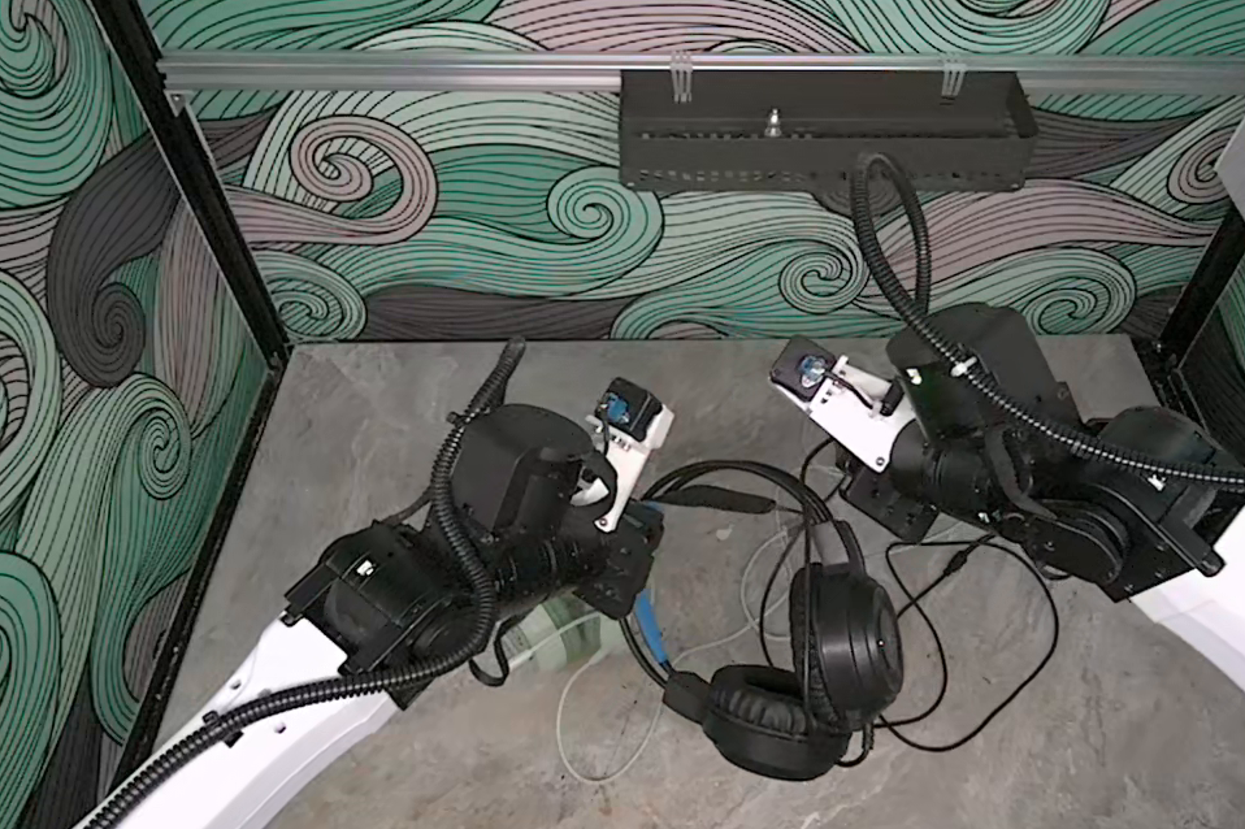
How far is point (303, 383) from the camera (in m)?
1.208
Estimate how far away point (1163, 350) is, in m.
1.283
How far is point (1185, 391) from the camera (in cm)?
127.6
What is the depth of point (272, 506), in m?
1.066
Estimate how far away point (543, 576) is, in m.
0.560
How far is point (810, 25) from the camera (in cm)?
97.1
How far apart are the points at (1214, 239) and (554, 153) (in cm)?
80.8
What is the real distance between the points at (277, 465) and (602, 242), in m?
0.474
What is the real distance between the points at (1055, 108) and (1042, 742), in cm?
67.1
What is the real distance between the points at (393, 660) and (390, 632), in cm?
1.4
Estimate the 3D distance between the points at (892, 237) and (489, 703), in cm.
72.3
